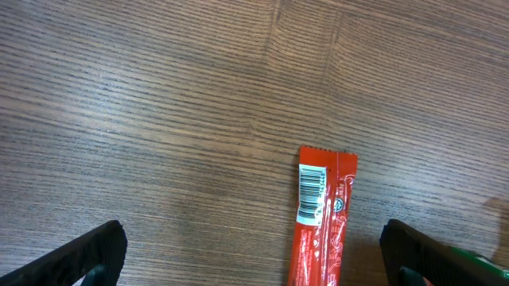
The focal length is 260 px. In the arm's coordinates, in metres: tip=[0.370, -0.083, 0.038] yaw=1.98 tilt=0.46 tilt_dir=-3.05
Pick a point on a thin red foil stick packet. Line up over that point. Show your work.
Thin red foil stick packet: pixel (328, 167)
Spot straight below the gripper: (240, 202)
Error right in the image ≈ 0.049 m
Error up in the image ≈ 0.020 m
Image right, in the arm's axes = (cos(yaw), sin(yaw)) = (cos(1.98), sin(1.98)) = (-0.398, 0.917)
Image up, in the arm's axes = (-sin(yaw), cos(yaw)) = (-0.917, -0.398)
Move = error right × image right + error up × image up = 0.049 × (-0.398, 0.917) + 0.020 × (-0.917, -0.398) = (-0.038, 0.037) m
Target = tip + move = (0.370, -0.083) + (-0.038, 0.037) = (0.332, -0.046) m
Length of the move = √((-0.038)² + 0.037²) = 0.053 m
Lined up before the move (within 0.02 m)? 0.053 ≥ 0.02, so no
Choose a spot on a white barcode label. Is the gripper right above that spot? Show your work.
White barcode label: pixel (312, 174)
Spot straight below the gripper: (240, 202)
Error right in the image ≈ 0.040 m
Error up in the image ≈ 0.017 m
Image right, in the arm's axes = (cos(yaw), sin(yaw)) = (cos(1.98), sin(1.98)) = (-0.398, 0.917)
Image up, in the arm's axes = (-sin(yaw), cos(yaw)) = (-0.917, -0.398)
Move = error right × image right + error up × image up = 0.040 × (-0.398, 0.917) + 0.017 × (-0.917, -0.398) = (-0.032, 0.030) m
Target = tip + move = (0.370, -0.083) + (-0.032, 0.030) = (0.338, -0.053) m
Length of the move = √((-0.032)² + 0.030²) = 0.044 m
Lined up (within 0.02 m)? 0.044 ≥ 0.02, so no
